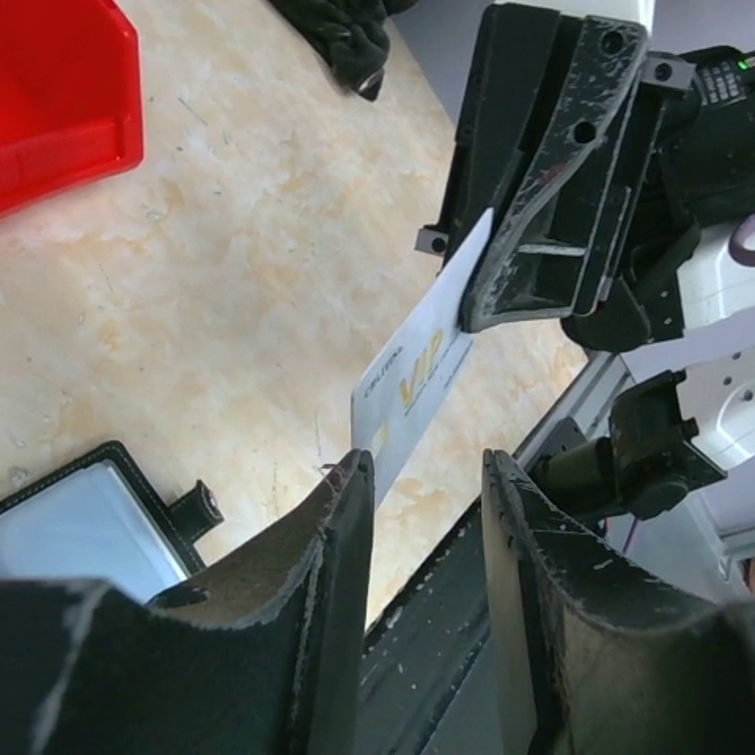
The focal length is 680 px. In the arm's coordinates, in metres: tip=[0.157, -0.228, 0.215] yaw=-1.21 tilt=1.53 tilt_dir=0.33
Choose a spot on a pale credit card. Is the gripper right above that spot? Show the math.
Pale credit card: at (408, 378)
Going straight down, the gripper lands at: (62, 648)
Gap right in the image ~ -0.002 m
Gap up in the image ~ 0.026 m
Image right, in the arm's axes = (cos(yaw), sin(yaw)) = (cos(-1.21), sin(-1.21)) = (0.353, -0.936)
Image up, in the arm's axes = (-sin(yaw), cos(yaw)) = (0.936, 0.353)
Move = gap right * image right + gap up * image up = -0.002 * (0.353, -0.936) + 0.026 * (0.936, 0.353) = (0.024, 0.011) m
Goal = tip + move = (0.157, -0.228) + (0.024, 0.011) = (0.181, -0.217) m
Distance to move = sqrt(0.024**2 + 0.011**2) = 0.026 m
Lined up (within 0.02 m)? 0.026 >= 0.02, so no
